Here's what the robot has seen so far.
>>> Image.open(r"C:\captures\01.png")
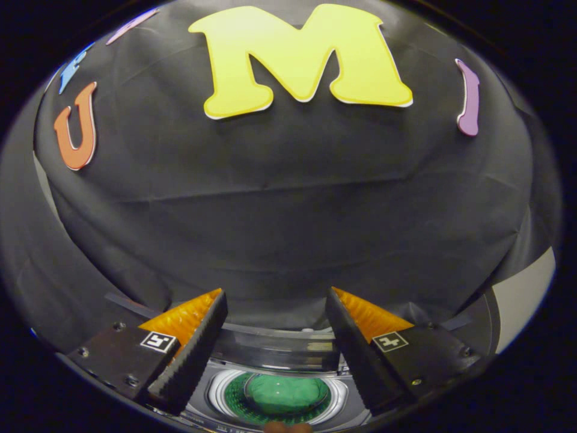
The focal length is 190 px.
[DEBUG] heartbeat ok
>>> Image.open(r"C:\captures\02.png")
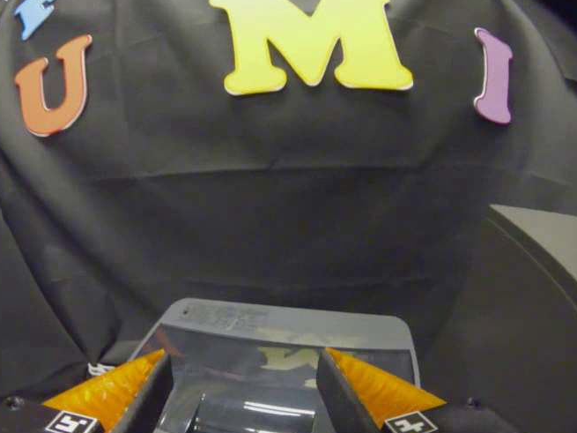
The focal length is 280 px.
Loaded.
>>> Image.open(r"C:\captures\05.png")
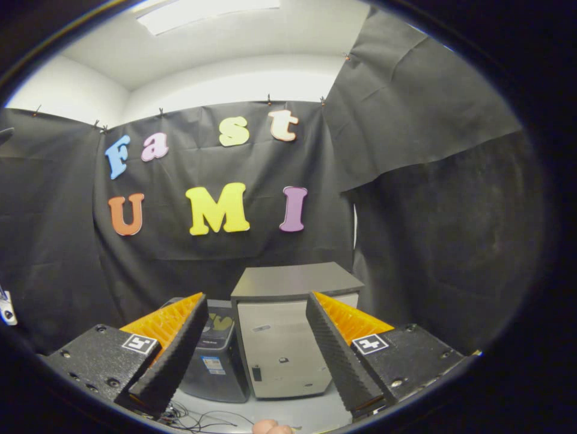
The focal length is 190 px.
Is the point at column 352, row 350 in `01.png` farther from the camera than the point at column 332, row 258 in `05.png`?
no
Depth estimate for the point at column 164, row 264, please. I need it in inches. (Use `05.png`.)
40.4 in
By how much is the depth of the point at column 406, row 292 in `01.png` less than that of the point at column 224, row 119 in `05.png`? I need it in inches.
18.8 in
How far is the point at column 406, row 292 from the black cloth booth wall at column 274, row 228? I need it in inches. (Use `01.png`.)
26.0 in
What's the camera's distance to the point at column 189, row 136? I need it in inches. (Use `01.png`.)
12.2 in
